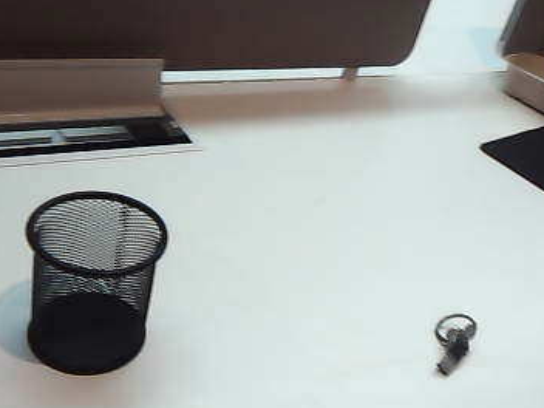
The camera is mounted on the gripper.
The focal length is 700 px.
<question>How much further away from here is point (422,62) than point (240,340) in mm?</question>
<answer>624 mm.</answer>
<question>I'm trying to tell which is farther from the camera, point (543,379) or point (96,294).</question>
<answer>Point (543,379).</answer>
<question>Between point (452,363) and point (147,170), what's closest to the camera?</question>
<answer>Point (452,363).</answer>
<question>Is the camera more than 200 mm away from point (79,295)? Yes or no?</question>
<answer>Yes.</answer>
